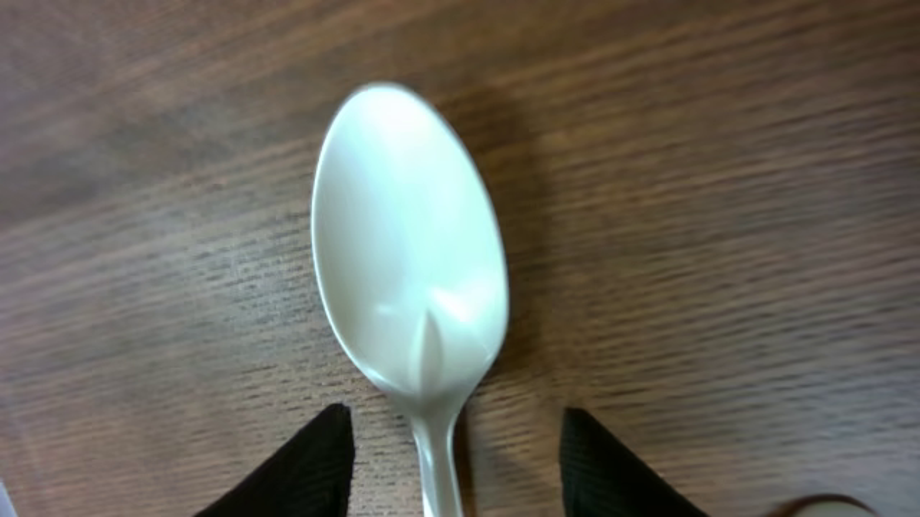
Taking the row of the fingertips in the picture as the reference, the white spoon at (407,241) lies above it.
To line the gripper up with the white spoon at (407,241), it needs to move 0.9 centimetres left.
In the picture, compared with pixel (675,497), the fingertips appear higher.
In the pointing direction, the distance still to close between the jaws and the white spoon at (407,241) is 1.0 centimetres.
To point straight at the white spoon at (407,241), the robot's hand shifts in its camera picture up.
